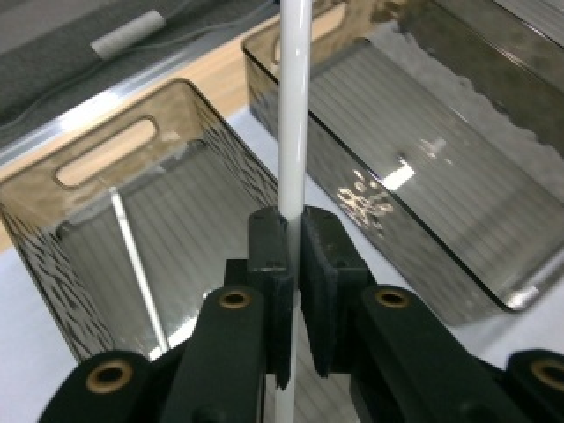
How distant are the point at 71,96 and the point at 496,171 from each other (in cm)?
127.2

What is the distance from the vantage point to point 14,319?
0.905 ft

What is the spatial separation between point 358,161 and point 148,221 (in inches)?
6.87

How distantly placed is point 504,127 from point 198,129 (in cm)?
25.8

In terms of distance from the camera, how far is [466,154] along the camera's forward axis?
344 millimetres

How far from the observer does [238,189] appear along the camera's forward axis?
1.054ft

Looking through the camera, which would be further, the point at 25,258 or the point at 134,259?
the point at 134,259

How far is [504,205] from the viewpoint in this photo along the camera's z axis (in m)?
0.324

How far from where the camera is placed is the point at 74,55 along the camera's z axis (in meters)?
1.270

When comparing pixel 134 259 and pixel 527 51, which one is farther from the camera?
pixel 527 51

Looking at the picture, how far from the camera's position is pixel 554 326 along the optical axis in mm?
288

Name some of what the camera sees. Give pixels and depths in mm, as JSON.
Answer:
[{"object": "white chopstick", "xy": [293, 113], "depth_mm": 84}, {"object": "bin", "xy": [30, 215], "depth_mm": 272}]

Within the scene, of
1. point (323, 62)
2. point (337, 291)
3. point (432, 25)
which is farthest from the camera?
point (323, 62)

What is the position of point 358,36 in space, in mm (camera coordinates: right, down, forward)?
(77, -178, 392)

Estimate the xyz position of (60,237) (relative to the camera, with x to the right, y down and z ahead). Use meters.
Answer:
(-0.182, 0.021, 0.303)

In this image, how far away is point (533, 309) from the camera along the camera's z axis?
11.53 inches

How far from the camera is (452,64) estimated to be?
1.106 ft

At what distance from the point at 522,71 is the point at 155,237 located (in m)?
0.306
